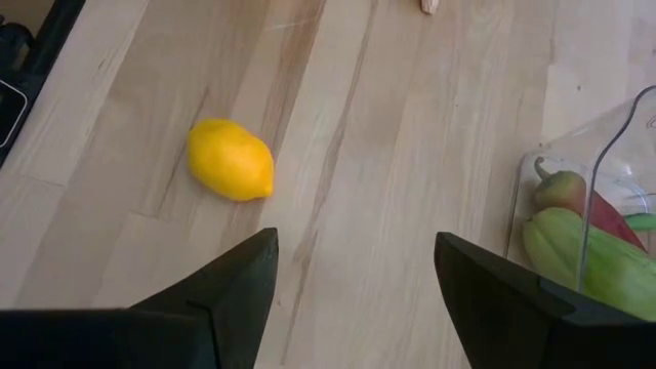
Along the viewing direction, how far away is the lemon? 0.219 metres.
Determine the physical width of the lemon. 0.056 metres.
